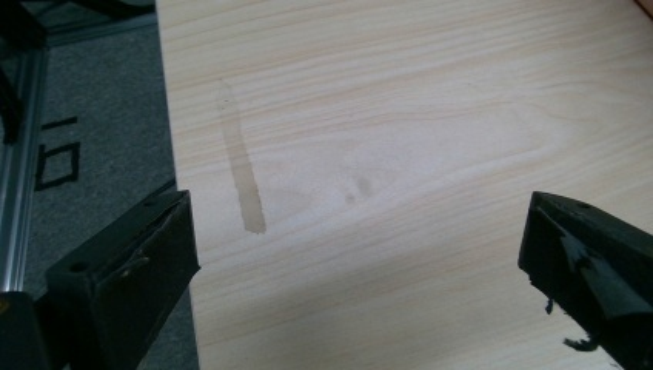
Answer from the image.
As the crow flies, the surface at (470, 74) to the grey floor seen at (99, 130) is 1.03 meters.
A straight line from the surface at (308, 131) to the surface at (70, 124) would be 1.05 meters long.
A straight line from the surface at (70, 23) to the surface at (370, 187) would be 1.37 meters long.
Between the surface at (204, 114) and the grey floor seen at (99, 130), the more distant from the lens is the grey floor seen at (99, 130).
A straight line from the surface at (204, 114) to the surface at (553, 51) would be 0.19 meters long.
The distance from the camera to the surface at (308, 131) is 0.17 meters.
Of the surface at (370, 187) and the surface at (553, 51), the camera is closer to the surface at (370, 187).
